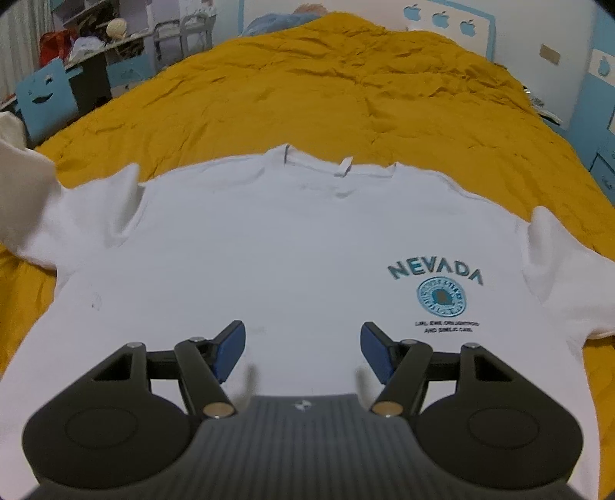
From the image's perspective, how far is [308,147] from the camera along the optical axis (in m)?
0.396

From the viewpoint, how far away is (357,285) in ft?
0.763

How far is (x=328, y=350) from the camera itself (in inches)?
7.57

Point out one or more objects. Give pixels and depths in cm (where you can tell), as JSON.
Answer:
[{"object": "blue chair", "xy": [43, 93]}, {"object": "lifted sleeve", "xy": [19, 185]}, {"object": "blue-and-white headboard", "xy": [442, 19]}, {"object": "cluttered desk", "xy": [100, 47]}, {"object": "white long-sleeved sweatshirt", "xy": [291, 260], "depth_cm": 24.9}, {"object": "yellow bed cover", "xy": [345, 96], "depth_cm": 57.9}]

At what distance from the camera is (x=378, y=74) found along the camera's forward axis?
2.568 feet

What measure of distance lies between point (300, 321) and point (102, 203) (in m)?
0.303

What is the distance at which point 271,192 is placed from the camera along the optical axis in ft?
1.036

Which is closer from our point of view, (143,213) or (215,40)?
(143,213)

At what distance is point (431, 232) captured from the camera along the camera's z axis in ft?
0.903

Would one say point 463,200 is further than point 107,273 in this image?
Yes

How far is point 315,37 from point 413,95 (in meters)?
0.666

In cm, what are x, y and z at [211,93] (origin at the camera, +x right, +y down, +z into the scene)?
(-23.9, -43.2, 62.2)

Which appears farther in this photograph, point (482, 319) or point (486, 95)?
point (486, 95)

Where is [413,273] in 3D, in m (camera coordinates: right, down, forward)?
(0.097, 0.012, 0.241)

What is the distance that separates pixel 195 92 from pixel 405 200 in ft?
2.142

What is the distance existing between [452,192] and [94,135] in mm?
723

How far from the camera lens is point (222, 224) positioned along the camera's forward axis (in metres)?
0.280

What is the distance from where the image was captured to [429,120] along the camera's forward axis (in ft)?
1.587
